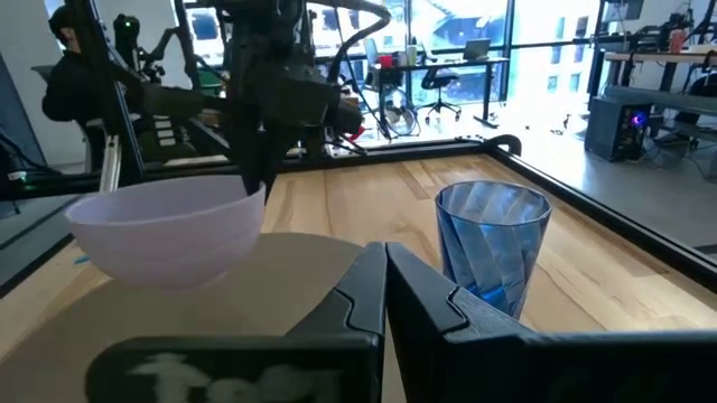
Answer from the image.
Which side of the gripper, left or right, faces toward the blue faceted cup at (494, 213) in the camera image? right
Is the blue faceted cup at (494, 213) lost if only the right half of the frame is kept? no
